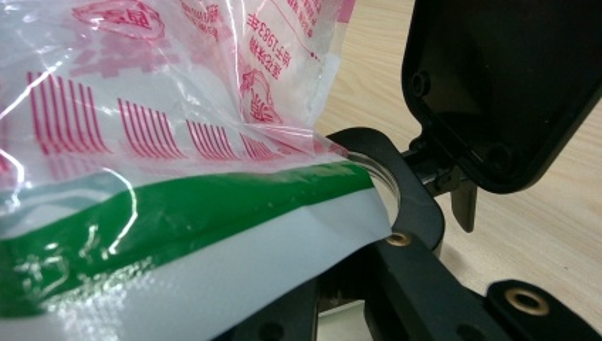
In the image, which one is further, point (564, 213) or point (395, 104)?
point (395, 104)

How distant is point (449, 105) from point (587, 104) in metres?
0.048

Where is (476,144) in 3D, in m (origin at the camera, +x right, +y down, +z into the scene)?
(0.060, -0.009, 0.105)

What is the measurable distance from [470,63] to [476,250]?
120 mm

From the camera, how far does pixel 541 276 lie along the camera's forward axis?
0.159 metres

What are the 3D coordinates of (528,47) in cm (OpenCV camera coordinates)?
(5.9, -3.1, 7.9)

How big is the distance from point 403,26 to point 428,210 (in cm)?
35.5

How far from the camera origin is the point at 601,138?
0.673 feet

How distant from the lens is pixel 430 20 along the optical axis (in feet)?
0.374

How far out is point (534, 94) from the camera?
0.261 ft

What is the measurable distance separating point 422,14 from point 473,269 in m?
0.135

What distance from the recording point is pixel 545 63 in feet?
0.246

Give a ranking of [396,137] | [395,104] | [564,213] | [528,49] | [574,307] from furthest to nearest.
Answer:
[395,104], [396,137], [564,213], [574,307], [528,49]

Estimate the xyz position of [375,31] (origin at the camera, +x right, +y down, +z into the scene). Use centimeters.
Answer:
(9.5, -17.5, 39.0)

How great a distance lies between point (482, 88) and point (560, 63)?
0.086 ft

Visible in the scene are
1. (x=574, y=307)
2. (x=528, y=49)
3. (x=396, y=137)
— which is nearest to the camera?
(x=528, y=49)

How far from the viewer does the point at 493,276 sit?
0.165 meters

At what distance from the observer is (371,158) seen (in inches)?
4.65

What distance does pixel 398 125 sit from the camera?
26.4cm

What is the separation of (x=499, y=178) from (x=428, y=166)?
3.2 centimetres

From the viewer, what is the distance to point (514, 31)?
0.269ft

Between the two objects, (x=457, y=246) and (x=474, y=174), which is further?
(x=457, y=246)

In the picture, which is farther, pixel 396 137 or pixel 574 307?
pixel 396 137
